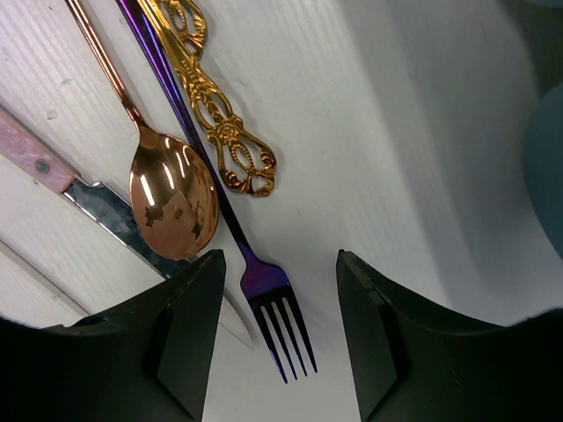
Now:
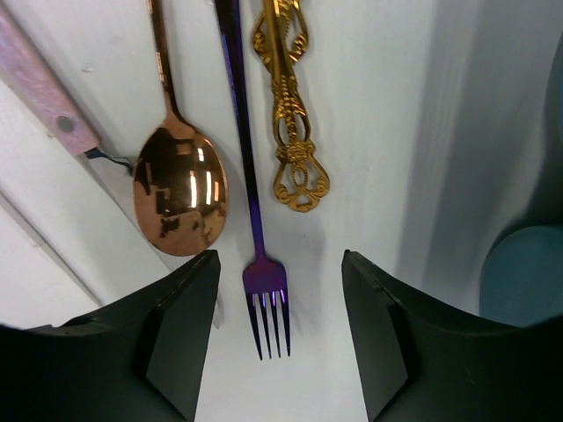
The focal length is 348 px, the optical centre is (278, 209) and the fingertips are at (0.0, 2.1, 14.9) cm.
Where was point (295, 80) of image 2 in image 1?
[194, 61]
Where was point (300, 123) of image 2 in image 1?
[218, 101]
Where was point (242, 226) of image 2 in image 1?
[225, 227]
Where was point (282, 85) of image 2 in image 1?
[187, 69]
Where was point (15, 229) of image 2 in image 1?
[35, 285]
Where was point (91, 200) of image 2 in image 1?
[90, 238]
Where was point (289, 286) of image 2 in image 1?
[296, 291]
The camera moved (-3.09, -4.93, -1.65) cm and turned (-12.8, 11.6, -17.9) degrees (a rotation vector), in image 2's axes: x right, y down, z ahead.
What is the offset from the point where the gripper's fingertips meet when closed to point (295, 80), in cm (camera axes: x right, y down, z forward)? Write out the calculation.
Match in image 1: (194, 61)
Lens distortion: small
Without the rotation = (194, 61) rotated by (12.8, -11.6, 17.9) degrees = (173, -92)
Parallax in y = -92 − 80 = -172 px
Pixels from centre = -92 − 209 = -301 px
Depth = (focal length × move down − pixels from centre × move ahead) / parallax = (348 × (-4.93) − (-301) × (-1.65)) / (-172) = (-1715.64 − 496.65) / (-172) = -2212.29 / (-172) = 12.9 cm
Right of the camera = (x − centre x) × depth / focal length = (295 − 278) × 12.9 / 348 = 0.6 cm
Down from the camera = (y − centre y) × depth / focal length = (80 − 209) × 12.9 / 348 = -4.8 cm
From the fingertips = (right, down, depth) − fingertips = (0.6, -4.8, 12.9) − (0.0, 2.1, 14.9) = (0.6, -6.9, -2.0) cm
Between the fingers? no
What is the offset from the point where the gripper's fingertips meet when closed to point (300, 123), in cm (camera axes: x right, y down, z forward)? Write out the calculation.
Match in image 1: (218, 101)
Lens distortion: small
Without the rotation = (218, 101) rotated by (12.8, -11.6, 17.9) degrees = (188, -28)
Parallax in y = -28 − 123 = -151 px
Pixels from centre = -28 − 209 = -237 px
Depth = (focal length × move down − pixels from centre × move ahead) / parallax = (348 × (-4.93) − (-237) × (-1.65)) / (-151) = (-1715.64 − 391.05) / (-151) = -2106.69 / (-151) = 14.0 cm
Right of the camera = (x − centre x) × depth / focal length = (300 − 278) × 14.0 / 348 = 0.9 cm
Down from the camera = (y − centre y) × depth / focal length = (123 − 209) × 14.0 / 348 = -3.5 cm
From the fingertips = (right, down, depth) − fingertips = (0.9, -3.5, 14.0) − (0.0, 2.1, 14.9) = (0.9, -5.6, -0.9) cm
Between the fingers? no
